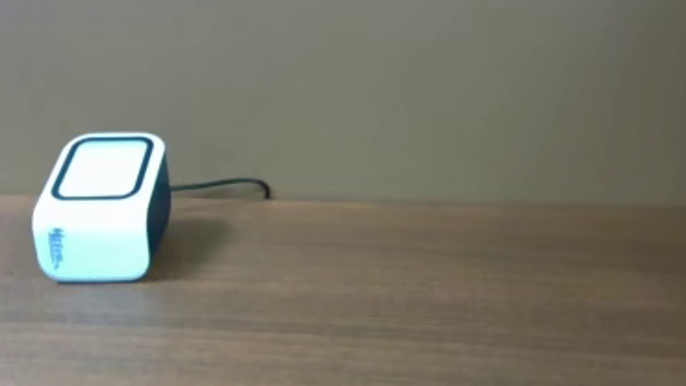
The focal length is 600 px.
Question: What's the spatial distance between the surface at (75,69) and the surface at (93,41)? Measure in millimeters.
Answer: Best guess: 36 millimeters.

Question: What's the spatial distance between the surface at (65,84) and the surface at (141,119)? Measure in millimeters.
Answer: Best guess: 79 millimeters.

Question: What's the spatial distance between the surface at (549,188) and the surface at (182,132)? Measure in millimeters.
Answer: Best guess: 380 millimeters.

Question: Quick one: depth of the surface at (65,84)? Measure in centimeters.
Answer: Its depth is about 61.3 centimeters.

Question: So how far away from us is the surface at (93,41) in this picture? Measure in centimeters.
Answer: It's roughly 59.4 centimeters from the lens.

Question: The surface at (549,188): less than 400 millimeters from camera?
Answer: No

